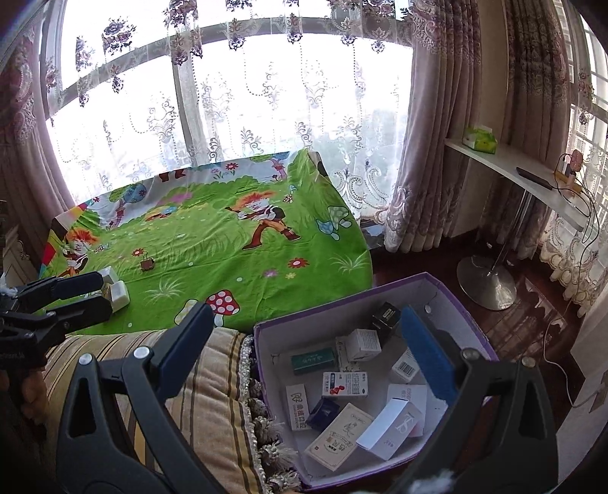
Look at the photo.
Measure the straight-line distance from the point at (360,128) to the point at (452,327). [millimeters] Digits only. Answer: 818
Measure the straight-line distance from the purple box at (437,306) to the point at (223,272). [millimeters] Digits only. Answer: 386
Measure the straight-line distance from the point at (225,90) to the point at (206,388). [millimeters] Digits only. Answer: 846
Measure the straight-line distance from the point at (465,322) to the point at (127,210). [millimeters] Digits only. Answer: 969
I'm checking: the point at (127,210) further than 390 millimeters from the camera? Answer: yes
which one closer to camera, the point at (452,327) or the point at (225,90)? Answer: point at (452,327)
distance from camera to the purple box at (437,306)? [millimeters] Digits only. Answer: 352
